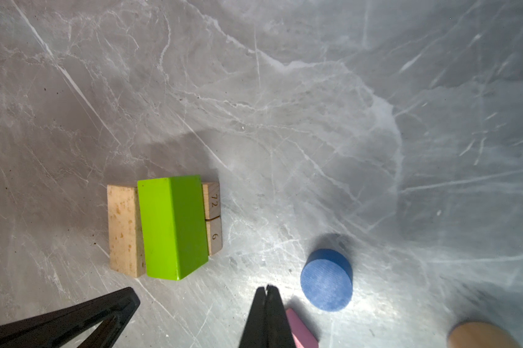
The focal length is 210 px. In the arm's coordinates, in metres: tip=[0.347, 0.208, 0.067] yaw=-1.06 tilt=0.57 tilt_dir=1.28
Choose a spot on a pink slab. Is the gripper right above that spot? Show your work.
Pink slab: at (303, 338)
Going straight down, the gripper lands at: (296, 251)
Gap right in the picture: about 0.007 m
Gap up in the picture: about -0.050 m
Picture right, in the arm's axes = (cos(yaw), sin(yaw)) = (cos(-1.06), sin(-1.06)) = (0.489, -0.872)
Picture up, in the arm's axes = (-sin(yaw), cos(yaw)) = (0.872, 0.489)
Move = gap right * picture right + gap up * picture up = 0.007 * (0.489, -0.872) + (-0.050) * (0.872, 0.489) = (-0.040, -0.031) m
New position = tip + move = (0.347, 0.208) + (-0.040, -0.031) = (0.307, 0.177) m
Length of the move = sqrt((-0.040)^2 + (-0.031)^2) = 0.051 m
Lined up (within 0.02 m)? 0.051 >= 0.02, so no
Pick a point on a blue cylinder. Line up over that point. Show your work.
Blue cylinder: at (327, 279)
Going straight down, the gripper lands at: (296, 251)
Gap right in the picture: about 0.023 m
Gap up in the picture: about -0.007 m
Picture right, in the arm's axes = (cos(yaw), sin(yaw)) = (cos(-1.06), sin(-1.06)) = (0.489, -0.872)
Picture up, in the arm's axes = (-sin(yaw), cos(yaw)) = (0.872, 0.489)
Move = gap right * picture right + gap up * picture up = 0.023 * (0.489, -0.872) + (-0.007) * (0.872, 0.489) = (0.005, -0.023) m
New position = tip + move = (0.347, 0.208) + (0.005, -0.023) = (0.352, 0.185) m
Length of the move = sqrt(0.005^2 + (-0.023)^2) = 0.024 m
Lined up before moving (within 0.02 m)? 0.024 >= 0.02, so no
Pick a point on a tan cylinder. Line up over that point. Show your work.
Tan cylinder: at (486, 345)
Going straight down, the gripper lands at: (296, 251)
Gap right in the picture: about 0.093 m
Gap up in the picture: about -0.021 m
Picture right, in the arm's axes = (cos(yaw), sin(yaw)) = (cos(-1.06), sin(-1.06)) = (0.489, -0.872)
Picture up, in the arm's axes = (-sin(yaw), cos(yaw)) = (0.872, 0.489)
Move = gap right * picture right + gap up * picture up = 0.093 * (0.489, -0.872) + (-0.021) * (0.872, 0.489) = (0.027, -0.091) m
New position = tip + move = (0.347, 0.208) + (0.027, -0.091) = (0.374, 0.117) m
Length of the move = sqrt(0.027^2 + (-0.091)^2) = 0.095 m
Lined up before moving (within 0.02 m)? 0.095 >= 0.02, so no
